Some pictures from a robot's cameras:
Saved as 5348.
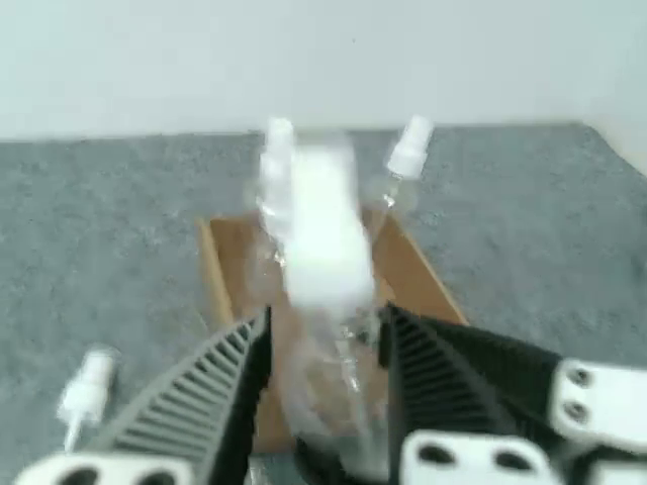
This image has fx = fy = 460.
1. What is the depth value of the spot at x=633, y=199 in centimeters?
~60.8 centimeters
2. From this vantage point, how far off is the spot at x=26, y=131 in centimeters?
~50.0 centimeters
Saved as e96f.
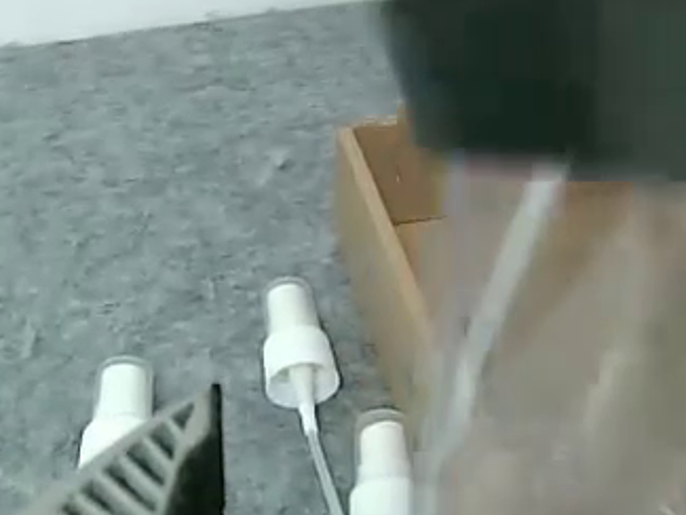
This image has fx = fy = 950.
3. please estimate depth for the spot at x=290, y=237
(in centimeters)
~32.9 centimeters
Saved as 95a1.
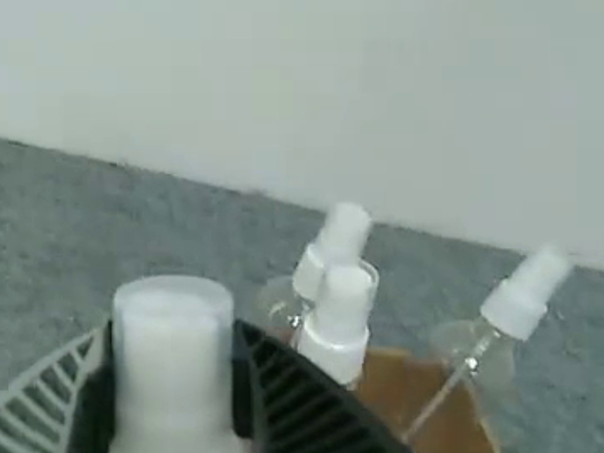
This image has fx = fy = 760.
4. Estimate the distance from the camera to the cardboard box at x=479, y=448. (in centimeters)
~41.1 centimeters
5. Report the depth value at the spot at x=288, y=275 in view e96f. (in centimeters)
~31.7 centimeters
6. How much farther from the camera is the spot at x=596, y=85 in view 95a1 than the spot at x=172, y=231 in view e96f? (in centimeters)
27.8 centimeters
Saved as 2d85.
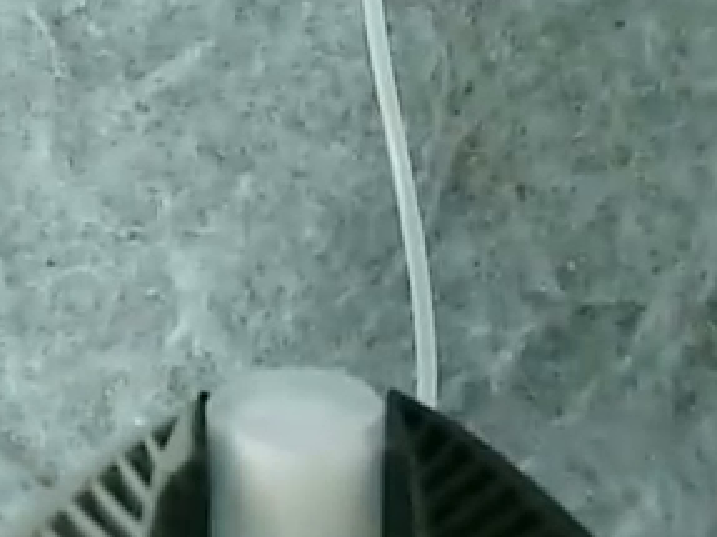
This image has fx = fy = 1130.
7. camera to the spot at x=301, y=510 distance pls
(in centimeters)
~12.4 centimeters
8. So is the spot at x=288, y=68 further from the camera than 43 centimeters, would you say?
no
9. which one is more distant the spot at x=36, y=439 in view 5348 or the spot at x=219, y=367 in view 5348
the spot at x=36, y=439 in view 5348
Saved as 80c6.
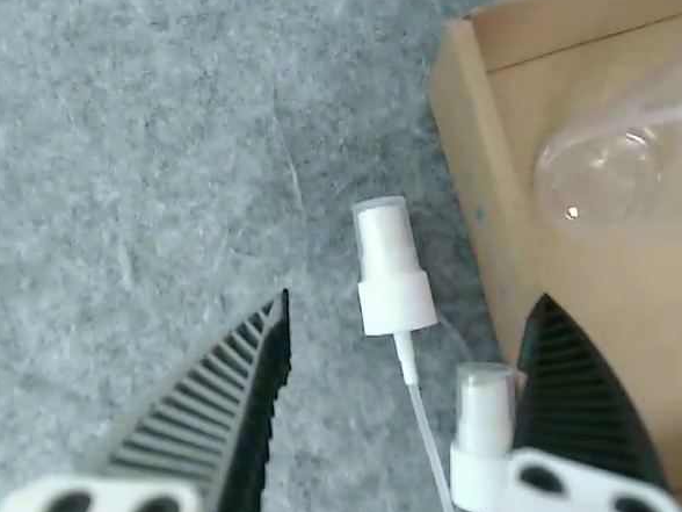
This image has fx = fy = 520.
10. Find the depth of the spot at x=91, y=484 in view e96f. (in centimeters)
~10.4 centimeters
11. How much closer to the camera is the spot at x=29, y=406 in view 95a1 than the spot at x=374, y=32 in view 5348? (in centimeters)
45.7 centimeters
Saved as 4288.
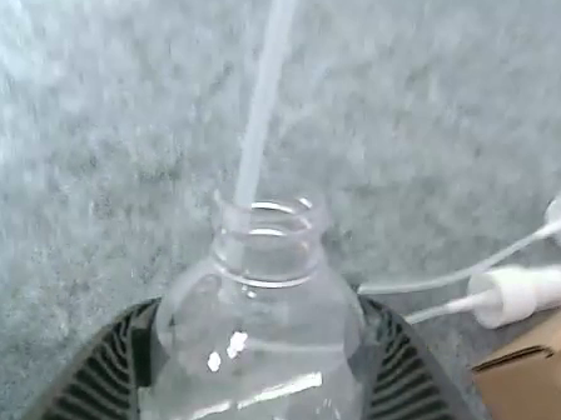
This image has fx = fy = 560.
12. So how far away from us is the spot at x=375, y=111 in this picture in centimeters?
~26.6 centimeters
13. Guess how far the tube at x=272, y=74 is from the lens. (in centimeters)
~26.4 centimeters
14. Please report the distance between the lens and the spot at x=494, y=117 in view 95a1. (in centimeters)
~61.7 centimeters
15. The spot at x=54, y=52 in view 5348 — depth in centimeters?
~45.9 centimeters
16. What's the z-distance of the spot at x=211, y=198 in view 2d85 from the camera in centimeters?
~17.9 centimeters
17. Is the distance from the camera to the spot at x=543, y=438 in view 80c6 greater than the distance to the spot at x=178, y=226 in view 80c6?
no
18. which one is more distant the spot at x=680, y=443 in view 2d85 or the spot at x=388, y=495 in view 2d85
the spot at x=680, y=443 in view 2d85
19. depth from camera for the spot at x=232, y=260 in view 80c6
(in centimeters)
~21.5 centimeters
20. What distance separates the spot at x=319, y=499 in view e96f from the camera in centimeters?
~25.9 centimeters
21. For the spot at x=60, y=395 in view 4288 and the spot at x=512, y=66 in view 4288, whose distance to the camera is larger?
the spot at x=512, y=66 in view 4288
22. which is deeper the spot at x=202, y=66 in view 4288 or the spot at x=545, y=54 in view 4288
the spot at x=545, y=54 in view 4288
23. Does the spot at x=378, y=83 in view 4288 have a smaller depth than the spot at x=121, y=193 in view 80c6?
no
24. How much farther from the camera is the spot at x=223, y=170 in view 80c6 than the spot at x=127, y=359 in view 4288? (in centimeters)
10.8 centimeters
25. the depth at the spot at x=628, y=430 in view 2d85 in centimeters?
~17.0 centimeters
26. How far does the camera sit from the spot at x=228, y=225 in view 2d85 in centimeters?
~17.8 centimeters
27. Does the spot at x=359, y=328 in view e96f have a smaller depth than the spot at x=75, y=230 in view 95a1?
yes
